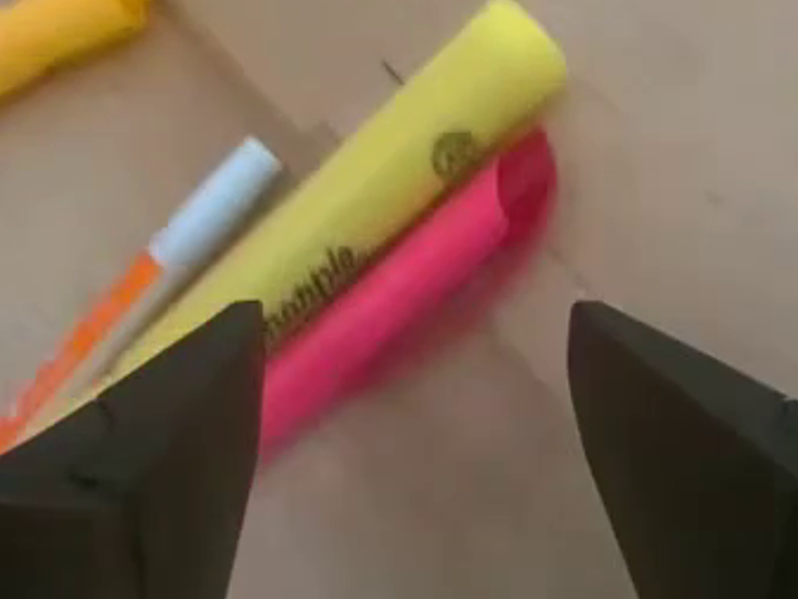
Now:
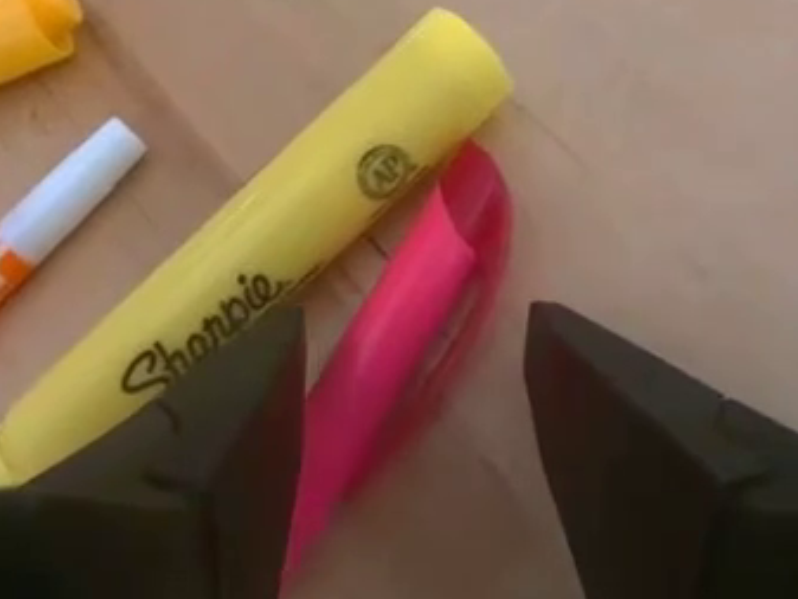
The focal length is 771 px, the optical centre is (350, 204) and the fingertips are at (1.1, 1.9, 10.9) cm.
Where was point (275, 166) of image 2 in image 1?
[352, 147]
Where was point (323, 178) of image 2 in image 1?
[399, 161]
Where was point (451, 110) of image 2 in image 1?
[512, 96]
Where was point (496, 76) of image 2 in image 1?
[553, 65]
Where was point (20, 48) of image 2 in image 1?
[99, 21]
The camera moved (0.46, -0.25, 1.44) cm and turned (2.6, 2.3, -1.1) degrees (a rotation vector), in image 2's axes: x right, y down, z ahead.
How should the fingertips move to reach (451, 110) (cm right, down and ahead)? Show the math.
In image 1: (512, 96)
Lens distortion: too large to triangulate
Estimated depth: about 11.3 cm
Right of the camera = (x - centre x) * depth / focal length = (451 - 350) * 11.3 / 771 = 1.5 cm
Down from the camera = (y - centre y) * depth / focal length = (110 - 204) * 11.3 / 771 = -1.4 cm
From the fingertips = (right, down, depth) - fingertips = (1.5, -1.4, 11.3) - (1.1, 1.9, 10.9) = (0.4, -3.3, 0.4) cm
Would the fingertips close on that exact spot? no
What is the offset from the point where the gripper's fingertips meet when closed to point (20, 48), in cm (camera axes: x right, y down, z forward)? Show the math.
In image 1: (99, 21)
Lens distortion: small
Without the rotation = (99, 21) rotated by (-2.6, -2.3, 1.1) degrees = (70, 50)
Shift in x = 70 - 20 = 50 px
Pixels from centre = 70 - 350 = -280 px
Depth = (focal length * move right - pixels from centre * move ahead) / shift = (771 * 0.46 - (-280) * 1.44) / 50 = (354.66 - (-403.2)) / 50 = 757.86 / 50 = 15.2 cm
Right of the camera = (x - centre x) * depth / focal length = (20 - 350) * 15.2 / 771 = -6.5 cm
Down from the camera = (y - centre y) * depth / focal length = (48 - 204) * 15.2 / 771 = -3.1 cm
From the fingertips = (right, down, depth) - fingertips = (-6.5, -3.1, 15.2) - (1.1, 1.9, 10.9) = (-7.6, -5.0, 4.3) cm
Would the fingertips close on that exact spot? no
